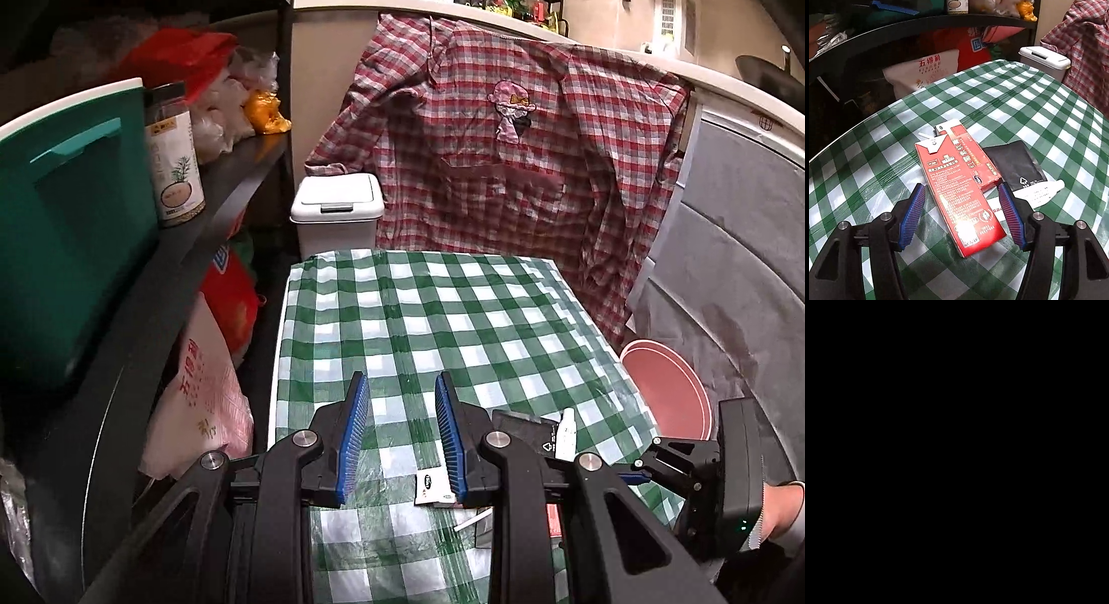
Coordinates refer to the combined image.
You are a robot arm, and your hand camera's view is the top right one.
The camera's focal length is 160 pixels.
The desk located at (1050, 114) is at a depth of 27.0 centimeters.
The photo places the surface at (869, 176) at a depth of 18.6 centimeters.
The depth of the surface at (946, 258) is 13.0 centimeters.
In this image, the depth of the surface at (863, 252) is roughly 12.5 centimeters.
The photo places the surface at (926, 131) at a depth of 23.8 centimeters.
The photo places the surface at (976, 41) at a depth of 48.3 centimeters.
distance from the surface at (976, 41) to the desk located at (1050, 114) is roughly 41.8 centimeters
